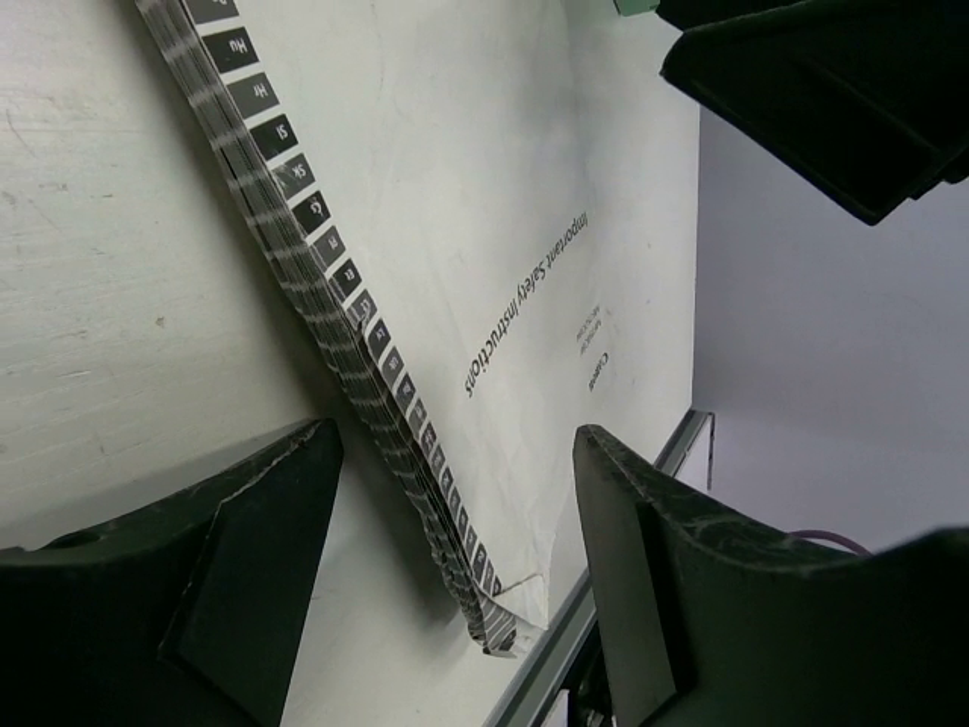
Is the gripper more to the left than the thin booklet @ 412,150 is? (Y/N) N
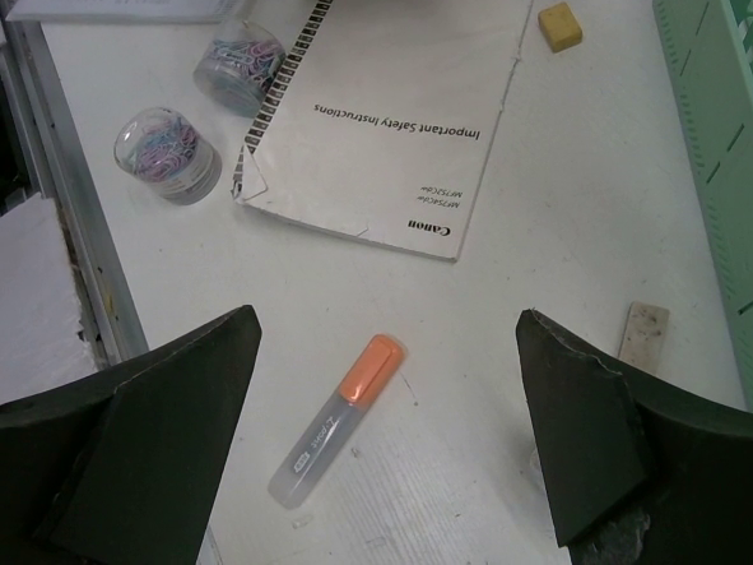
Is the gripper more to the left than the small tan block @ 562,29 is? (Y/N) Y
